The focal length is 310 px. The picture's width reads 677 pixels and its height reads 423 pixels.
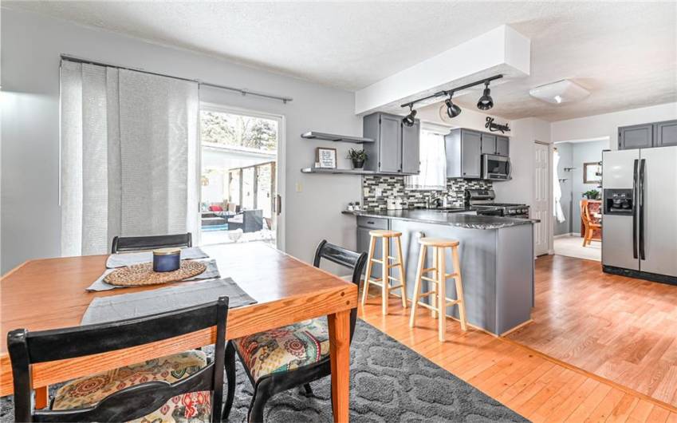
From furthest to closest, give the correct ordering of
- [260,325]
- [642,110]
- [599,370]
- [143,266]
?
[642,110] → [599,370] → [143,266] → [260,325]

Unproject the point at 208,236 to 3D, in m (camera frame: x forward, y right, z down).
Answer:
(3.23, -1.35, 0.26)

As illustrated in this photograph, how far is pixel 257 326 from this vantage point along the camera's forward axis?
3.55 feet

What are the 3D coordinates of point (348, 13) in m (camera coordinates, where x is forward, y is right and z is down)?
(2.35, 0.08, -1.49)

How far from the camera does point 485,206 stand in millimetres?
5145

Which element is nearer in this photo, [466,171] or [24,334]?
[24,334]

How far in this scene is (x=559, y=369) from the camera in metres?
2.06

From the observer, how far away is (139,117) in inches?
107

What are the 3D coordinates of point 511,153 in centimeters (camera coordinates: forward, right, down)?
(583, 325, -108)

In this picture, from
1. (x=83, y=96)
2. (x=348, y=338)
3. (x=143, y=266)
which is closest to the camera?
(x=348, y=338)

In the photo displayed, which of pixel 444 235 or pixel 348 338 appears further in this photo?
pixel 444 235

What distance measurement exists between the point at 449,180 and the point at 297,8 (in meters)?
3.85

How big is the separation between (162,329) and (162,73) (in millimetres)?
2847

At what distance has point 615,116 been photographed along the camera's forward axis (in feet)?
17.1

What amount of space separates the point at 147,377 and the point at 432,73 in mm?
3195

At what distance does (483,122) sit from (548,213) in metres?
2.30

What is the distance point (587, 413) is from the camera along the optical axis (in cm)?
164

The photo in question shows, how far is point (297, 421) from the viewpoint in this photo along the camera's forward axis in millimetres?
1575

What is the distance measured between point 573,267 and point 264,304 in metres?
5.49

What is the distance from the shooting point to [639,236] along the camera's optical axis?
4.26m

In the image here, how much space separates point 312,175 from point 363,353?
2191 millimetres

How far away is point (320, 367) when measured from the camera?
1.33 metres

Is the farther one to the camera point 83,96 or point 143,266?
point 83,96
